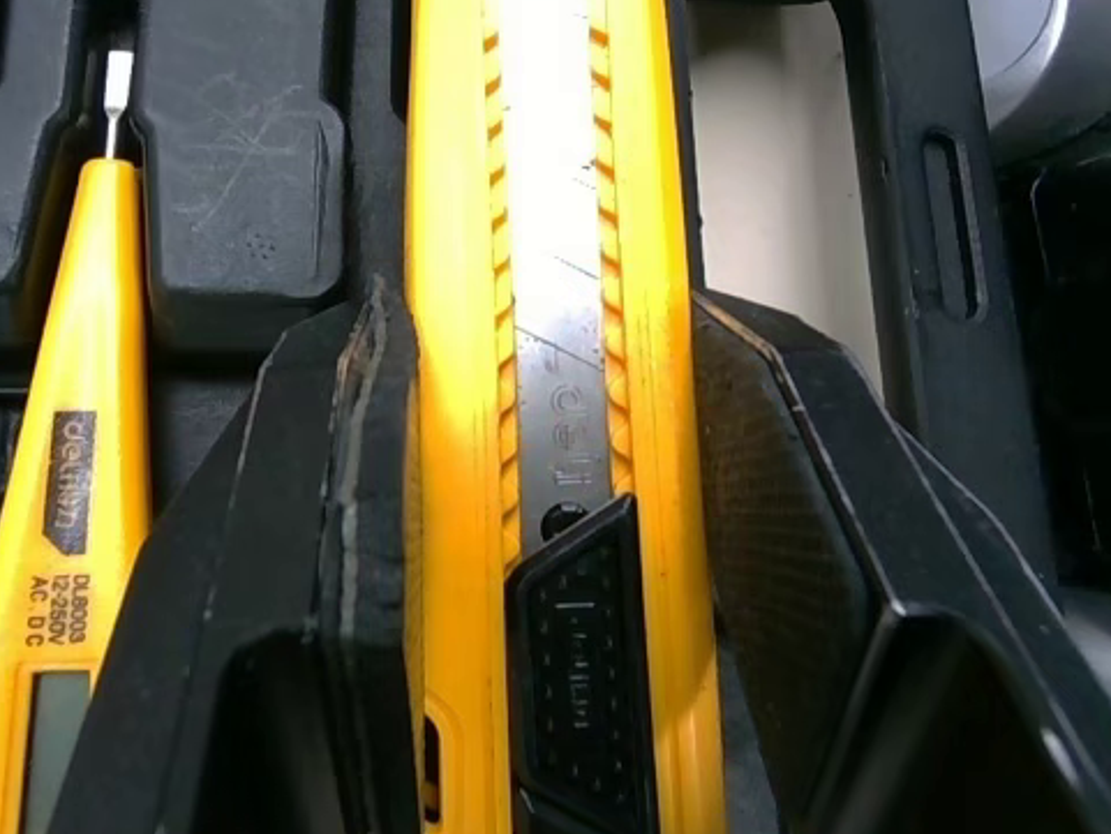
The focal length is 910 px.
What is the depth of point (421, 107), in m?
0.102
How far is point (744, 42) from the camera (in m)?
0.145
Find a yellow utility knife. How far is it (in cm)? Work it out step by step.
Position in the image: (77, 504)
Opposite edges: (16, 444), (149, 475)
Size in the image = √((149 - 16)² + (475 - 444)²) = 137 px
Physical size ≈ 1.5 cm
Distance = focal length × physical size / size in the image = 910 × 1.5 / 137 = 10.0 cm
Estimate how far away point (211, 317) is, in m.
0.108
